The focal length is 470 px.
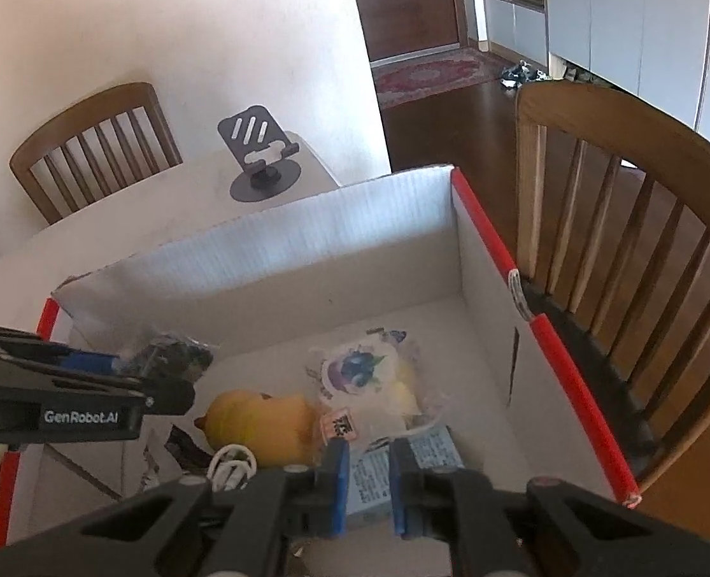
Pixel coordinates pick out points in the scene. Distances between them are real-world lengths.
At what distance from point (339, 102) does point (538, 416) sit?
4.072ft

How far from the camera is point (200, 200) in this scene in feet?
1.732

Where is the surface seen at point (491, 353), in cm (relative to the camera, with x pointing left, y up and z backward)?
(-8.6, -4.0, -29.1)

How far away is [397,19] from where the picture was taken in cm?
261.3

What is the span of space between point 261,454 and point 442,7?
311.8 centimetres

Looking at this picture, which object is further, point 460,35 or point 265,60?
point 460,35

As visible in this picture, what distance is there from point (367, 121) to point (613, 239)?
0.827 m

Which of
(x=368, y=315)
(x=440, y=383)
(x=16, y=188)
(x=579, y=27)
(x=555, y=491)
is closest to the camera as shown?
(x=555, y=491)

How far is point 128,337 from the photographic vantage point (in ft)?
1.031

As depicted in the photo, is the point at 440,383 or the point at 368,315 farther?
the point at 368,315

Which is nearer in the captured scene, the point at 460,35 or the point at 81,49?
the point at 81,49

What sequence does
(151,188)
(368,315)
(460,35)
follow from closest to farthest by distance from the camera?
(368,315) → (151,188) → (460,35)

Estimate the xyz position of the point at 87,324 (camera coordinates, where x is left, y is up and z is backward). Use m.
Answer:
(0.189, -0.021, -0.298)

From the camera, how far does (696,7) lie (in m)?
1.126

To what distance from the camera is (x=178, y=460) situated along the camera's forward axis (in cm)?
23.0

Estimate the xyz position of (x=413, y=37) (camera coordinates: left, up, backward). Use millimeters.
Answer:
(-358, 1615, -2718)

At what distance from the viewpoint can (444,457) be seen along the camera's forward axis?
22.6 cm

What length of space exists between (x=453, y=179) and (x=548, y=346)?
126 millimetres

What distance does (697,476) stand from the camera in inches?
31.96

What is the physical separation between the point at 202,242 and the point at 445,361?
17.3 centimetres

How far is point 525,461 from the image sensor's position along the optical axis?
244mm

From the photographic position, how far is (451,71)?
2523 millimetres

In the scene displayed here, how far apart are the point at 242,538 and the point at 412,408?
0.181m
